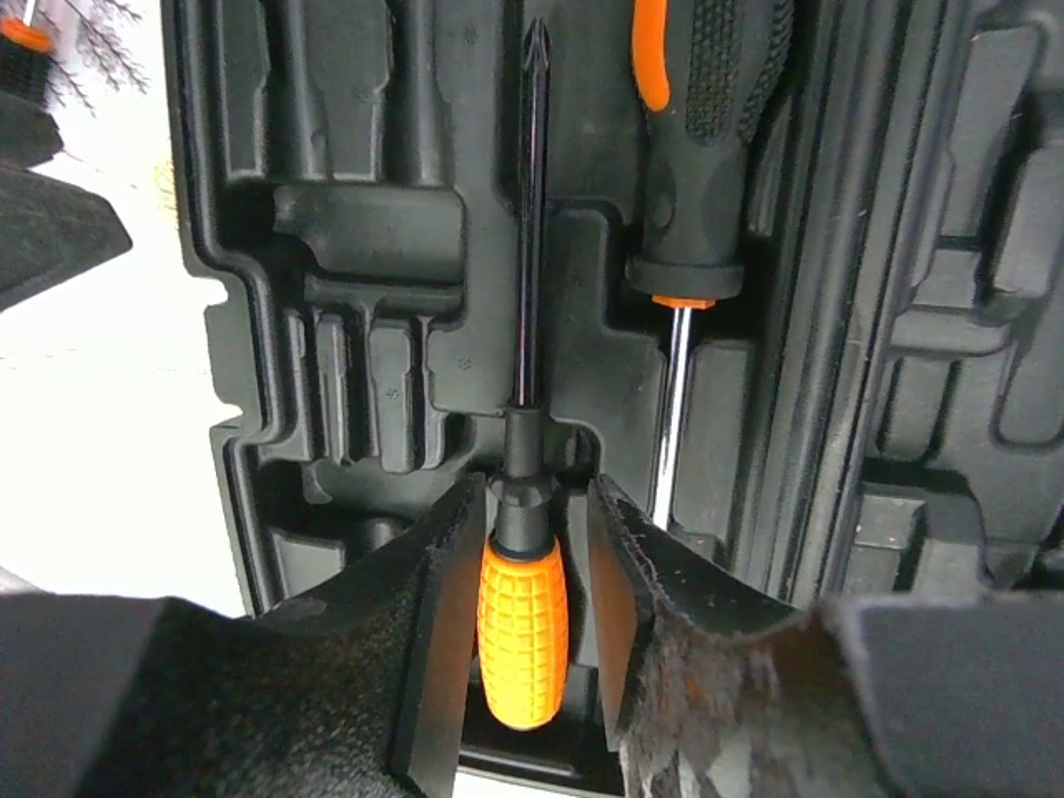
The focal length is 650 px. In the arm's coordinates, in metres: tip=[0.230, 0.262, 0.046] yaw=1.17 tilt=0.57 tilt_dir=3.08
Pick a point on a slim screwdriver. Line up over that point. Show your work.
Slim screwdriver: pixel (522, 610)
Going straight down, the gripper lands at: (549, 458)
Error right in the picture ≈ -0.006 m
Error up in the picture ≈ -0.043 m
Picture right, in the arm's axes = (cos(yaw), sin(yaw)) = (cos(1.17), sin(1.17)) = (0.390, 0.921)
Picture up, in the arm's axes = (-sin(yaw), cos(yaw)) = (-0.921, 0.390)
Move = error right · picture right + error up · picture up = -0.006 · (0.390, 0.921) + (-0.043) · (-0.921, 0.390) = (0.037, -0.022) m
New position = tip + move = (0.230, 0.262) + (0.037, -0.022) = (0.267, 0.240) m
Length of the move = √(0.037² + (-0.022)²) = 0.043 m
Lined up before the move (within 0.02 m)? 0.043 ≥ 0.02, so no
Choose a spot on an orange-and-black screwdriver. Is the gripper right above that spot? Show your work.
Orange-and-black screwdriver: pixel (707, 57)
Going straight down, the gripper lands at: (549, 458)
Error right in the picture ≈ 0.031 m
Error up in the picture ≈ 0.088 m
Picture right, in the arm's axes = (cos(yaw), sin(yaw)) = (cos(1.17), sin(1.17)) = (0.390, 0.921)
Picture up, in the arm's axes = (-sin(yaw), cos(yaw)) = (-0.921, 0.390)
Move = error right · picture right + error up · picture up = 0.031 · (0.390, 0.921) + 0.088 · (-0.921, 0.390) = (-0.069, 0.063) m
New position = tip + move = (0.230, 0.262) + (-0.069, 0.063) = (0.161, 0.325) m
Length of the move = √((-0.069)² + 0.063²) = 0.093 m
Lined up (within 0.02 m)? 0.093 ≥ 0.02, so no
